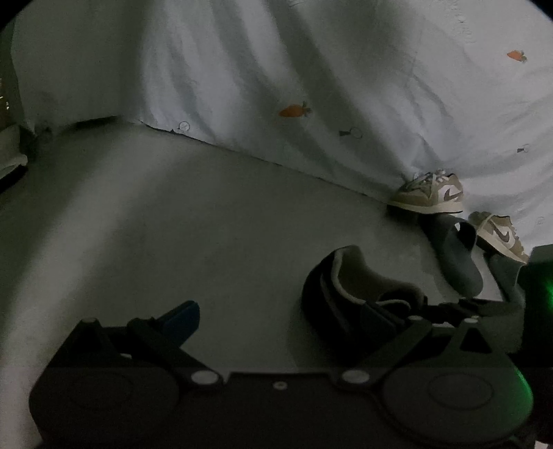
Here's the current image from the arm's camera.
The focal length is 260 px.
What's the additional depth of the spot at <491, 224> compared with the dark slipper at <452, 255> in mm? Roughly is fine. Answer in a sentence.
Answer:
The depth of the spot at <491, 224> minus the depth of the dark slipper at <452, 255> comes out to 100 mm.
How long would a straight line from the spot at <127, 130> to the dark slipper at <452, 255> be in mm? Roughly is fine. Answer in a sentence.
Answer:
The estimated distance from the dark slipper at <452, 255> to the spot at <127, 130> is 815 mm.
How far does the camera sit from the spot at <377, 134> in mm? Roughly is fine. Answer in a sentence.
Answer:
As far as I can tell, the spot at <377, 134> is 508 mm from the camera.
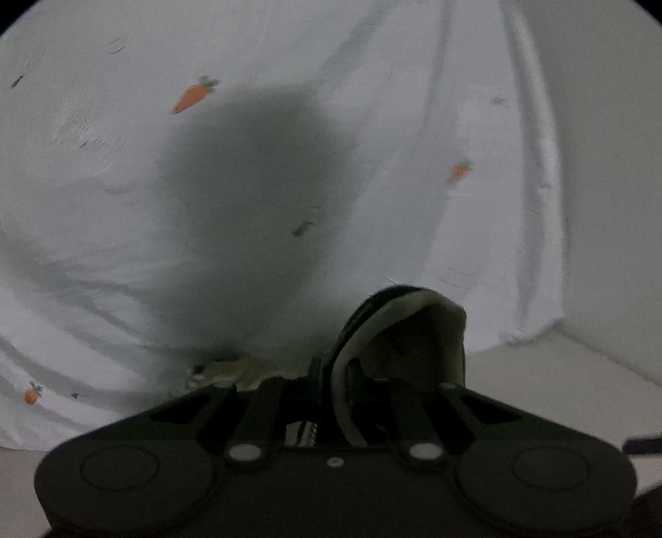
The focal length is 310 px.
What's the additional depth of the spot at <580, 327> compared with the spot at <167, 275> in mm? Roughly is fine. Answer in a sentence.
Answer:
The depth of the spot at <580, 327> minus the depth of the spot at <167, 275> comes out to 147 mm.
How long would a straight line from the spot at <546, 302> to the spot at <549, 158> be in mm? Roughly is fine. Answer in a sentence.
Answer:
The estimated distance from the spot at <549, 158> to the spot at <546, 302> is 314 mm.
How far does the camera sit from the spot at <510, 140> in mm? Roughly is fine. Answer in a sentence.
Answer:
As far as I can tell, the spot at <510, 140> is 479 mm from the camera.
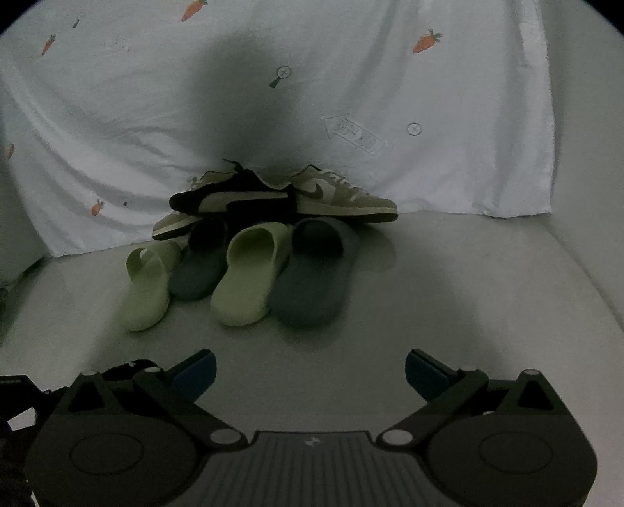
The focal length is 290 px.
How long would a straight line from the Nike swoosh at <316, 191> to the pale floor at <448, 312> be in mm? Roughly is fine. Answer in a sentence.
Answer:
The estimated distance from the pale floor at <448, 312> to the Nike swoosh at <316, 191> is 334 mm.
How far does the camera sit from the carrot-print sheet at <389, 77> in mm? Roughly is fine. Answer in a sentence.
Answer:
As far as I can tell, the carrot-print sheet at <389, 77> is 449 mm from the camera.
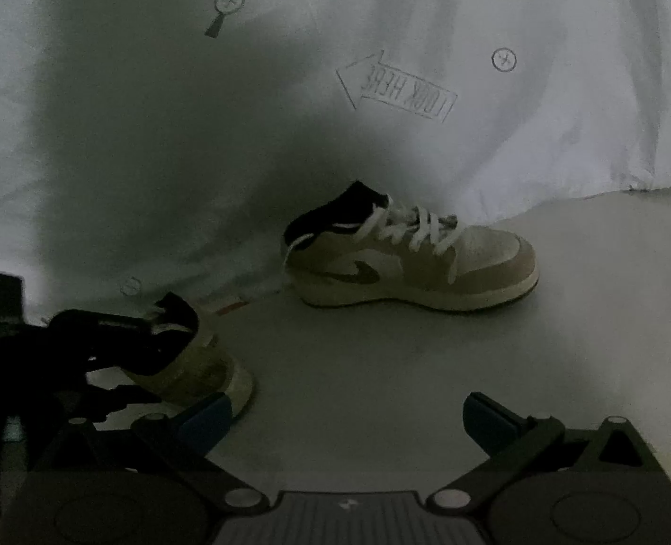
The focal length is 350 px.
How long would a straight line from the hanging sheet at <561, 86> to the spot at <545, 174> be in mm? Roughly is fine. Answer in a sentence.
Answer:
The estimated distance from the spot at <545, 174> to the hanging sheet at <561, 86> is 114 mm.
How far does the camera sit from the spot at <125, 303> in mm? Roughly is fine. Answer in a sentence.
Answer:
As far as I can tell, the spot at <125, 303> is 444 mm from the camera.
